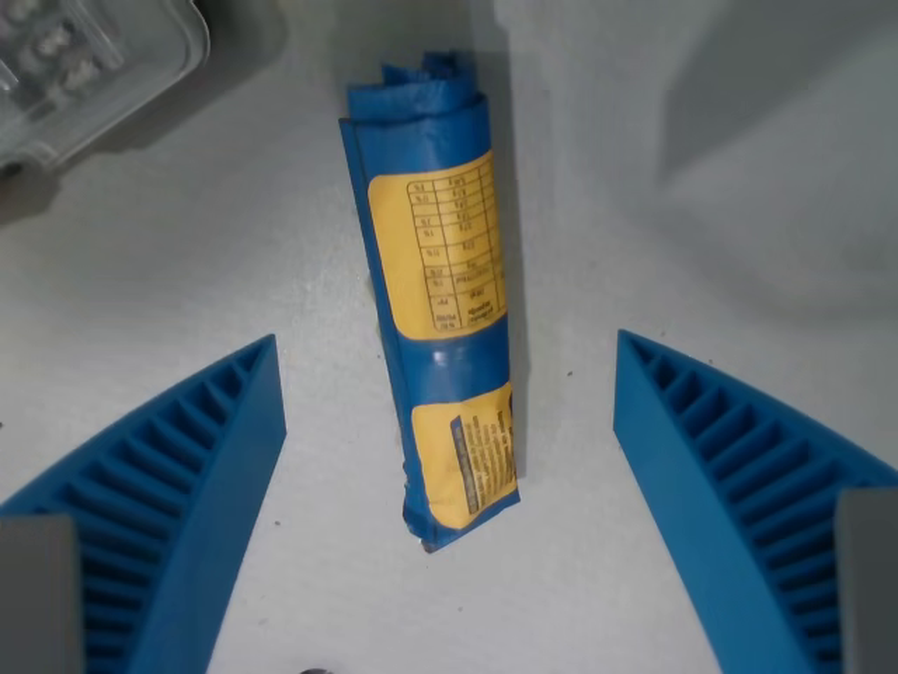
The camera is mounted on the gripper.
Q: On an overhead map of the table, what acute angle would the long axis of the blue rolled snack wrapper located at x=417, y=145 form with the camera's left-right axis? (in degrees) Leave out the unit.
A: 84
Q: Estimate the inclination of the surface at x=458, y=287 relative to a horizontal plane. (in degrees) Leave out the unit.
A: 7
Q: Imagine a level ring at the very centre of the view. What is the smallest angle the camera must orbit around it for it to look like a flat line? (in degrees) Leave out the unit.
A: 63
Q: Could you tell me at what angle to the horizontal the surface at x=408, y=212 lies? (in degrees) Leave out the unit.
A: 16
